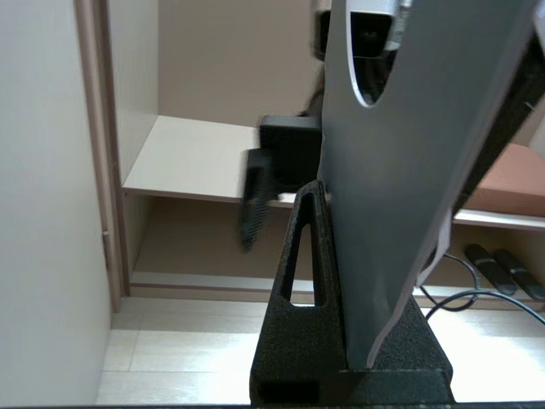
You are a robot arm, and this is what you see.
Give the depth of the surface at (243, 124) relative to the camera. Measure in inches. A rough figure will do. approximately 54 in
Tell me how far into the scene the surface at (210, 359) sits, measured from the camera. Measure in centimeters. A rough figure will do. approximately 104 cm
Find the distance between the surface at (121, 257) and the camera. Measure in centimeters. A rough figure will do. approximately 109 cm
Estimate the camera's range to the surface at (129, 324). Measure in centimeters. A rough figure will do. approximately 109 cm
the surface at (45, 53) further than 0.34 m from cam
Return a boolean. true
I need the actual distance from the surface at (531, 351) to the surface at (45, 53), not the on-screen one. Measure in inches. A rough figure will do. approximately 63 in
